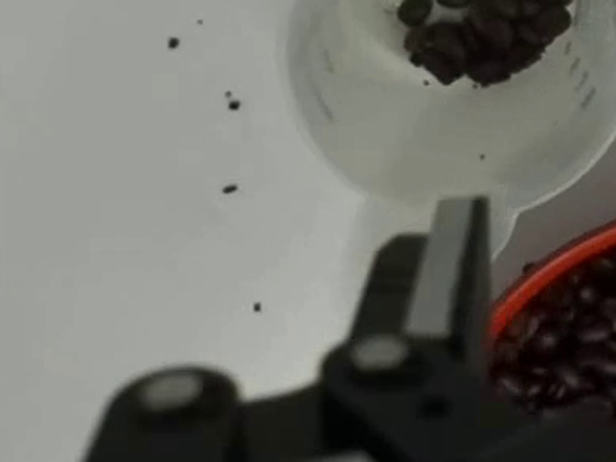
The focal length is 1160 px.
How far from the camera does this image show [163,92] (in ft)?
1.198

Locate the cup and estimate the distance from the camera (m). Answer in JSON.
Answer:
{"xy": [471, 134], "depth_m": 0.359}

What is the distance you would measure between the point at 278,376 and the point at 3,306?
0.088m

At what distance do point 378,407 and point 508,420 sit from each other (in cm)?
1.3

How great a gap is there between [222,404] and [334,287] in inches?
10.82

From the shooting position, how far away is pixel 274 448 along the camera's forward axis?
11.7 cm

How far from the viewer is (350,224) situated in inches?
14.92

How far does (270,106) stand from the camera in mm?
364

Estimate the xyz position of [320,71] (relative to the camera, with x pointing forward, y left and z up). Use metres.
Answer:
(0.356, -0.004, 0.048)

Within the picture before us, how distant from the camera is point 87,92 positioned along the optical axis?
36.8 cm

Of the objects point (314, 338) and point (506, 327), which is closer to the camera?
point (506, 327)

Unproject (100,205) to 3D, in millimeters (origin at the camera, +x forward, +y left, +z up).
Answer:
(383, 62, 9)

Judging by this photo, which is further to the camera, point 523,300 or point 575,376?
point 575,376

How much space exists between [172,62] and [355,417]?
10.28 inches

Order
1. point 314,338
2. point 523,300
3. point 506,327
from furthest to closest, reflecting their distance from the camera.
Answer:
point 314,338, point 506,327, point 523,300

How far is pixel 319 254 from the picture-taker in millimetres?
384

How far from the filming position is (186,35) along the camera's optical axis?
0.356m

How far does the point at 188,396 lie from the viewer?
0.114 m
